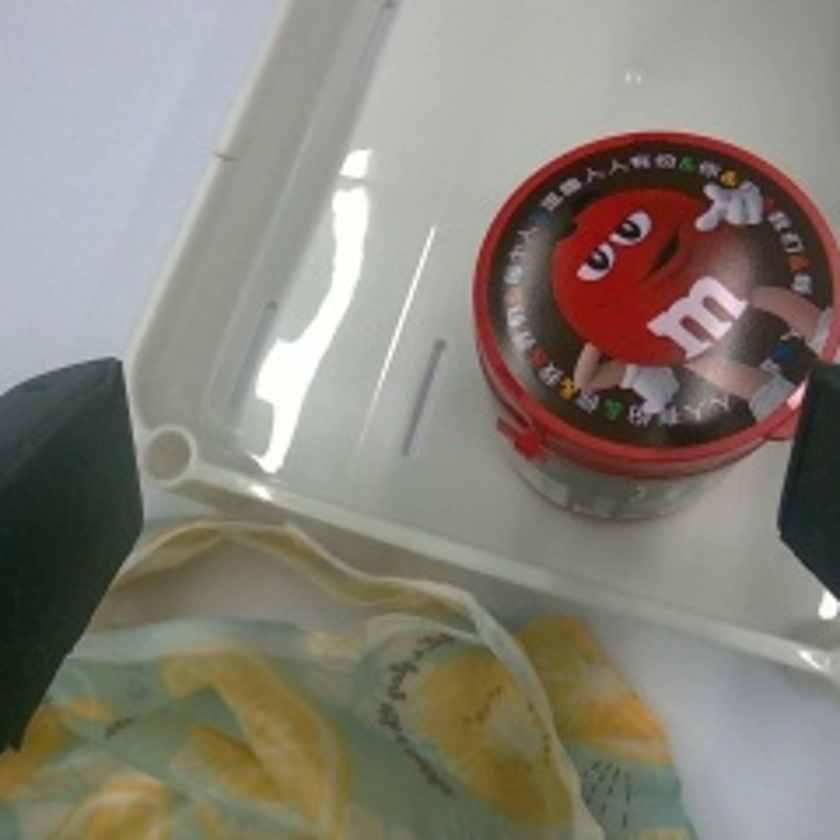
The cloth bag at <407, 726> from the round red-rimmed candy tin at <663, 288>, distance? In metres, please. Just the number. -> 0.106
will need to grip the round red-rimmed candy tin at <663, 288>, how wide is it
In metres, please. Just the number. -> 0.066
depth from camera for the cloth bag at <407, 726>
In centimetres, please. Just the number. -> 16.6
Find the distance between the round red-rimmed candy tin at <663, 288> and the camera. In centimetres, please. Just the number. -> 13.3
